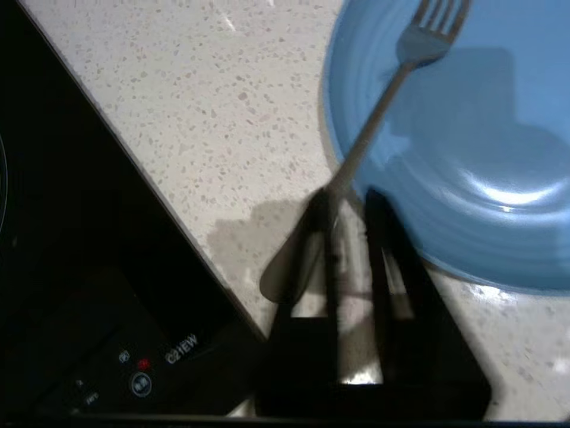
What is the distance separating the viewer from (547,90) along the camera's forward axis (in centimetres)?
17.5

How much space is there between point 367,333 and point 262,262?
0.07m

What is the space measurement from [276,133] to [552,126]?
136 millimetres

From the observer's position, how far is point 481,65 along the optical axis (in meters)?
0.18

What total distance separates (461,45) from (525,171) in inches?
2.74

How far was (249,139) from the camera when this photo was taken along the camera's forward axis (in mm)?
217

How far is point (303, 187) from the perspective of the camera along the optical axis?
204mm

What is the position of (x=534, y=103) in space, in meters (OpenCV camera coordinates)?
(0.119, -0.053, 0.176)

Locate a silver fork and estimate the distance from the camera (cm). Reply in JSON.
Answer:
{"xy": [383, 103], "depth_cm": 19.0}

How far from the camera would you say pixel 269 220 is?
0.21 metres

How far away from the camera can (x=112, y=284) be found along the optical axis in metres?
0.21

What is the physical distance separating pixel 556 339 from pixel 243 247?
16.0 centimetres

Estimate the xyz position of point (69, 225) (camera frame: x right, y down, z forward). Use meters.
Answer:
(-0.122, 0.007, 0.226)

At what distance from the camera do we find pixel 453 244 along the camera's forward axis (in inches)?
6.62

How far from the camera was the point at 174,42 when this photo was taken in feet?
0.78

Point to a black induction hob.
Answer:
[18, 237]
